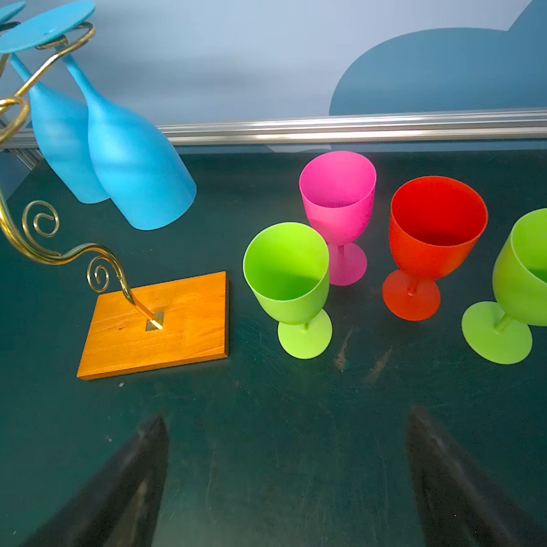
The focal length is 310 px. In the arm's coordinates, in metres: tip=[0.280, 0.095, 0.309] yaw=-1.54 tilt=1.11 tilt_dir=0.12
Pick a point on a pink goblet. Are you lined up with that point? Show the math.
Pink goblet: at (337, 179)
Going straight down, the gripper lands at: (326, 475)
Error right in the image ≈ 0.046 m
Error up in the image ≈ 0.278 m
Image right, in the arm's axes = (cos(yaw), sin(yaw)) = (cos(-1.54), sin(-1.54)) = (0.031, -1.000)
Image up, in the arm's axes = (-sin(yaw), cos(yaw)) = (1.000, 0.031)
Move = error right × image right + error up × image up = 0.046 × (0.031, -1.000) + 0.278 × (1.000, 0.031) = (0.279, -0.037) m
New position = tip + move = (0.280, 0.095) + (0.279, -0.037) = (0.559, 0.058) m
Distance to move = √(0.279² + (-0.037)²) = 0.281 m
Lined up (within 0.02 m)? 0.281 ≥ 0.02, so no
